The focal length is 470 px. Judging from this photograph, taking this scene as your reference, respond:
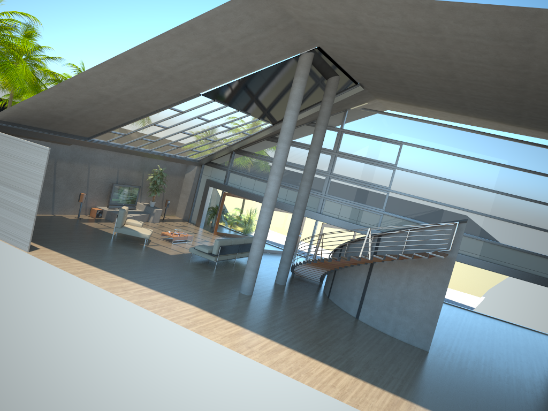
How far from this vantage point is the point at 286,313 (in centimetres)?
1265

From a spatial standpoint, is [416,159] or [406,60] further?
[416,159]

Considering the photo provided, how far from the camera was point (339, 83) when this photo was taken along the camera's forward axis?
615 inches

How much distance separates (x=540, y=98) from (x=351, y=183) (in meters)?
7.73

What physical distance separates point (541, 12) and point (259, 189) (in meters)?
14.3

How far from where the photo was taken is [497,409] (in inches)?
389

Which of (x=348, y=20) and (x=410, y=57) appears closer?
(x=348, y=20)

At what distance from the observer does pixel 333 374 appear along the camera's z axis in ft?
31.4

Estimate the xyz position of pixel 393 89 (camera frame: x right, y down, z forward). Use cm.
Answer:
(395, -384, 1567)

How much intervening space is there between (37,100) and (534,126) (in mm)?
15343

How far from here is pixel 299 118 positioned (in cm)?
1836

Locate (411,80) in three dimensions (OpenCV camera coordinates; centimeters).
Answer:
(403, -366, 1389)

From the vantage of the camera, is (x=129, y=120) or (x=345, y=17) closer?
(x=345, y=17)

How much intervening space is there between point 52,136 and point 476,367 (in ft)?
46.1

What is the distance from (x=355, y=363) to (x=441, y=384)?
1958 millimetres

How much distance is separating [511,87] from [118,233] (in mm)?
13129

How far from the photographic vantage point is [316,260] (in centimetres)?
1401

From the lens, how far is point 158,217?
20.6 metres

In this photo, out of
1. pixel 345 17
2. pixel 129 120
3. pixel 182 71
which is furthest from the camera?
pixel 129 120

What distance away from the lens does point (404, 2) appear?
8.38 meters

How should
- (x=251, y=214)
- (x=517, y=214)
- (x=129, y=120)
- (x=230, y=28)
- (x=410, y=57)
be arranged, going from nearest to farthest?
(x=230, y=28) → (x=410, y=57) → (x=129, y=120) → (x=517, y=214) → (x=251, y=214)

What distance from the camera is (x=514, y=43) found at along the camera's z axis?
354 inches

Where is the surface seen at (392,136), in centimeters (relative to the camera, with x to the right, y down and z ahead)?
(453, -265, 1813)
